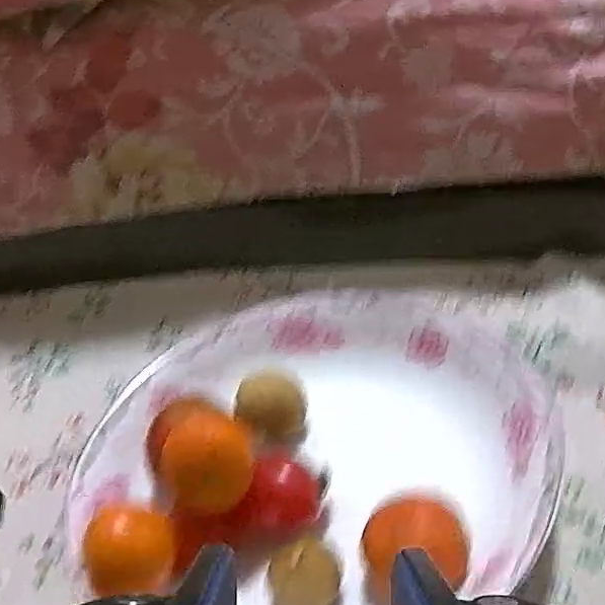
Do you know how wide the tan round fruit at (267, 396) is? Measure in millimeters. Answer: It measures about 28 mm.
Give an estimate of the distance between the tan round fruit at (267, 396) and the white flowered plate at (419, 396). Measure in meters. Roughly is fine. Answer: 0.06 m
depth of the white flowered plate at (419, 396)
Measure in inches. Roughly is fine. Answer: It's 12 in away.
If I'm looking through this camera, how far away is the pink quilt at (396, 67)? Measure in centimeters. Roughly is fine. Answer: Maybe 32 cm.
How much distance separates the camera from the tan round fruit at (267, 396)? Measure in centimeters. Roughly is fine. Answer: 30 cm.
